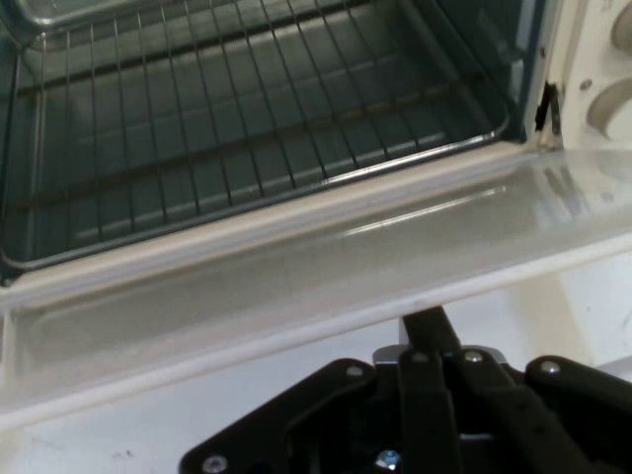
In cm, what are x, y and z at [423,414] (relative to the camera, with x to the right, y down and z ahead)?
(2.0, 3.3, 11.2)

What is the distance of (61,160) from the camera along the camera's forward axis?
18.99 inches

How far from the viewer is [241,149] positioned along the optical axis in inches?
18.35

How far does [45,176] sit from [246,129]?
0.161 m

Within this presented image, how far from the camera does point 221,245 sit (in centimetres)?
39.3

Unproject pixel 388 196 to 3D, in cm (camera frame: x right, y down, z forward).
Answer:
(4.8, -2.7, 39.6)

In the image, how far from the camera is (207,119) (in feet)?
1.612

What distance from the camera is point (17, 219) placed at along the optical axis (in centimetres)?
43.6

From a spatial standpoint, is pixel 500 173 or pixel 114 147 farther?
pixel 114 147

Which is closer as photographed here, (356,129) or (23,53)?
(356,129)

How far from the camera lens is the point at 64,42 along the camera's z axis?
0.577 meters

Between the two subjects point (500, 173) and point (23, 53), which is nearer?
point (500, 173)

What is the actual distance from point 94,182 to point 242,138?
0.118 m

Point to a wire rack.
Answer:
(247, 118)

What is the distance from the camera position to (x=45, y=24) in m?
0.579

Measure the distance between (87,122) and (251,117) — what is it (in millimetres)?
141

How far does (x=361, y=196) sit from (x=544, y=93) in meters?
0.130

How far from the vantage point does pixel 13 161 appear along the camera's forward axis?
47.1 centimetres
